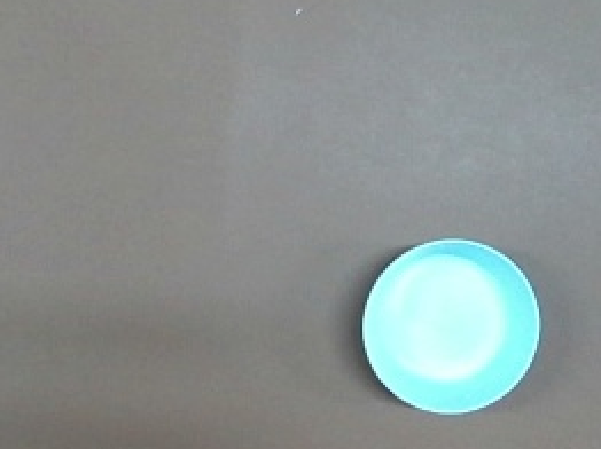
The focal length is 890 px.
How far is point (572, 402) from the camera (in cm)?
64.4
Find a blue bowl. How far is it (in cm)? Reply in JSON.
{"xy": [450, 319], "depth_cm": 62.6}
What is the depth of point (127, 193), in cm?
63.4
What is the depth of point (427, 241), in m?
0.633
